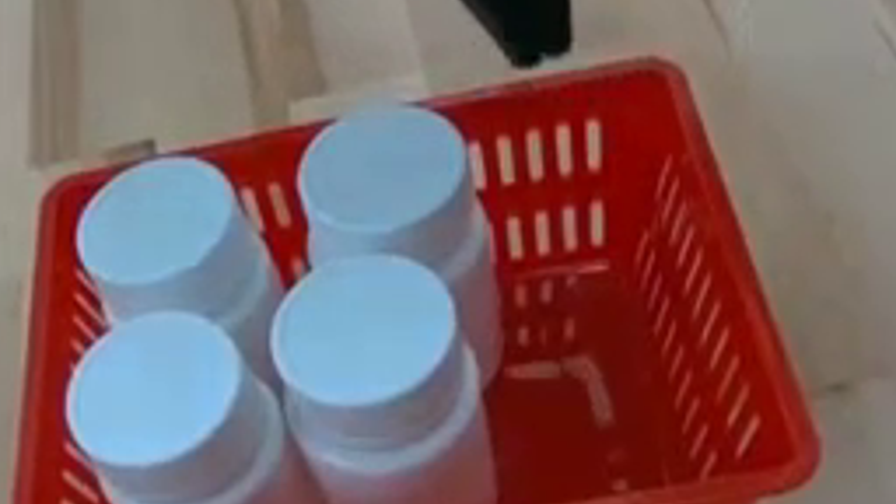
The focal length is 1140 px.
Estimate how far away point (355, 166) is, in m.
0.26
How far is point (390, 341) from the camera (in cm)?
23.3
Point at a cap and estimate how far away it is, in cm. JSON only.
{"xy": [162, 425], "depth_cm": 23.0}
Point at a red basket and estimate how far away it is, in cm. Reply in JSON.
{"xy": [645, 407], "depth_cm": 28.8}
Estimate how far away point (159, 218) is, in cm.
26.1
